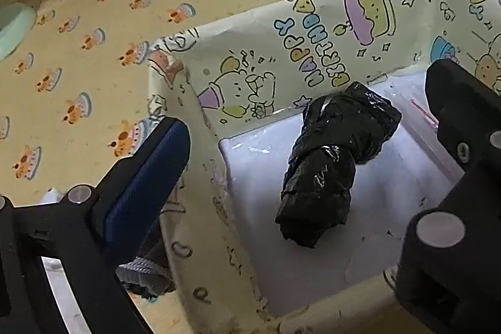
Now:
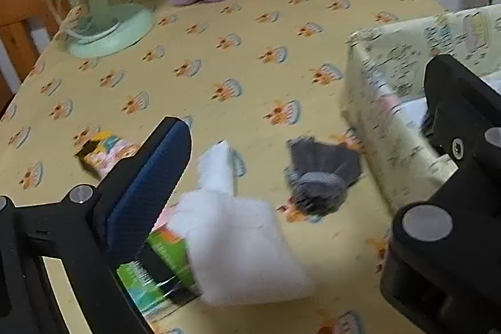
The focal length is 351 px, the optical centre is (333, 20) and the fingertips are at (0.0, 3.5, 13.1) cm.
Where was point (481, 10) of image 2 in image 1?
out of view
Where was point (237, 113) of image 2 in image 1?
[81, 141]
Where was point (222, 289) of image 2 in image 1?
out of view
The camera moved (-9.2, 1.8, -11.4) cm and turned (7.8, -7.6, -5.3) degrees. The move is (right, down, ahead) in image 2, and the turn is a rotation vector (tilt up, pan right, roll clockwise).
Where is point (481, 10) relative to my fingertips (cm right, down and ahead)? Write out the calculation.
Match in image 1: out of view, so can't triangulate
Estimated depth ≈ 32.4 cm
Right of the camera ≈ 14.6 cm
Down from the camera ≈ -1.0 cm
From the fingertips = (right, down, depth) - fingertips = (14.6, -1.0, 32.4) - (0.0, 3.5, 13.1) = (14.6, -4.5, 19.3) cm
Between the fingers? no
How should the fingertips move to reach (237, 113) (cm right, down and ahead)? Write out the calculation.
Match in image 1: (81, 141)
Lens distortion: too large to triangulate
Estimated depth ≈ 35.7 cm
Right of the camera ≈ -10.3 cm
Down from the camera ≈ 9.9 cm
From the fingertips = (right, down, depth) - fingertips = (-10.3, 9.9, 35.7) - (0.0, 3.5, 13.1) = (-10.3, 6.4, 22.6) cm
Between the fingers? no
